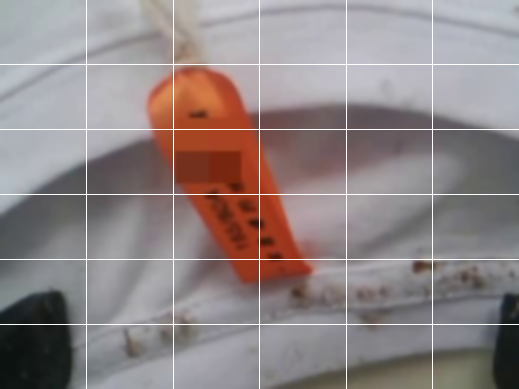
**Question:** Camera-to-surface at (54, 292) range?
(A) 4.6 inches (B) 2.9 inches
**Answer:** A

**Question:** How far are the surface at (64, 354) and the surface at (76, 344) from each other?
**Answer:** 0.4 inches

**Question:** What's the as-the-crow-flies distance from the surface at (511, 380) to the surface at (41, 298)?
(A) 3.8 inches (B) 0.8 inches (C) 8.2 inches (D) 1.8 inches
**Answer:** A

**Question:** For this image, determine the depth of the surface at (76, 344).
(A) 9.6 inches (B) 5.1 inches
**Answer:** B

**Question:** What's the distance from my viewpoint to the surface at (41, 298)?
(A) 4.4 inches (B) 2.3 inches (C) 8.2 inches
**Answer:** A

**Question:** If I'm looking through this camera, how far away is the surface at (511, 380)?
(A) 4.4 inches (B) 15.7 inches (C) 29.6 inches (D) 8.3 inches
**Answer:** A

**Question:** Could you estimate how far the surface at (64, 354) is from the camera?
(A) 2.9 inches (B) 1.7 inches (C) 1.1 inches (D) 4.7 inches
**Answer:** D

